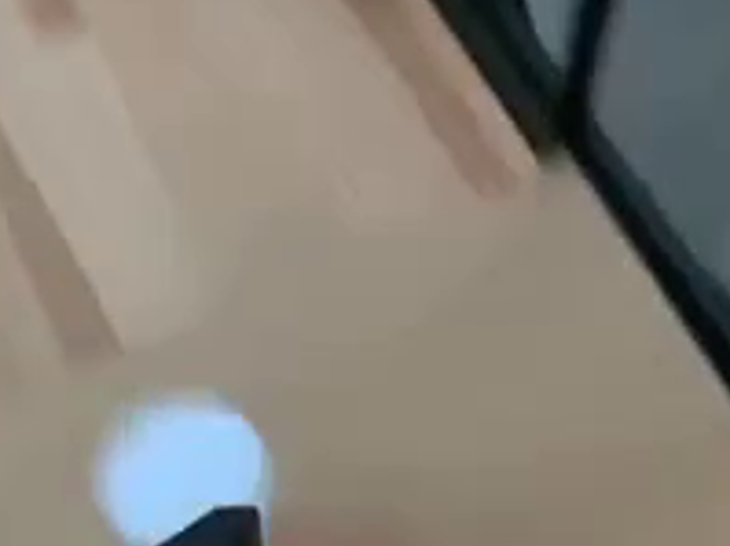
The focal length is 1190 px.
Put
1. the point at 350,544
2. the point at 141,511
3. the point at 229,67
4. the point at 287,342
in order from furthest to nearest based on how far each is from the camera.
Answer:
the point at 229,67 > the point at 287,342 > the point at 350,544 > the point at 141,511

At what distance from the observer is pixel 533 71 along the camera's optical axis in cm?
35.7

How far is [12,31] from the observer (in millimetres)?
372

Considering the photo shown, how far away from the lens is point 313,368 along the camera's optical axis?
261mm

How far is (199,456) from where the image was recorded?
0.188m

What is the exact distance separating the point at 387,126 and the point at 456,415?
0.120 meters

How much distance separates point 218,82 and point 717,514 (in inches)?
7.78

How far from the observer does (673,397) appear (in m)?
0.254

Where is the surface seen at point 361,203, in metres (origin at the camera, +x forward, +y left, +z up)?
(0.336, 0.000, 0.019)

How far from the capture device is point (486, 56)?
361mm

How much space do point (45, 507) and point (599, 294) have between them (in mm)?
128

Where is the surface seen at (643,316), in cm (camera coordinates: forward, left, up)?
(26.4, -6.3, -1.0)

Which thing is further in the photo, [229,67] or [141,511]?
[229,67]

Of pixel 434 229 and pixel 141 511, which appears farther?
pixel 434 229

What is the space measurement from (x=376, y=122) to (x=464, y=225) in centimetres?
8.1

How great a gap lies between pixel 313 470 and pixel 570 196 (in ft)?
0.296

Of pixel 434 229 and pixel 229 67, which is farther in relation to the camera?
pixel 229 67

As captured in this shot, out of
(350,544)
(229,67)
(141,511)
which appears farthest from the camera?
(229,67)

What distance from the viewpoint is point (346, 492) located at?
0.808ft

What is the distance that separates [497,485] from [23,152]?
181 mm

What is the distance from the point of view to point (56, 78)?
36.3cm

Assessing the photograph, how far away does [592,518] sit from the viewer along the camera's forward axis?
241 millimetres

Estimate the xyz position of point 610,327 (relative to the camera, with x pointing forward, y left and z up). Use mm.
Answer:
(263, -55, -12)
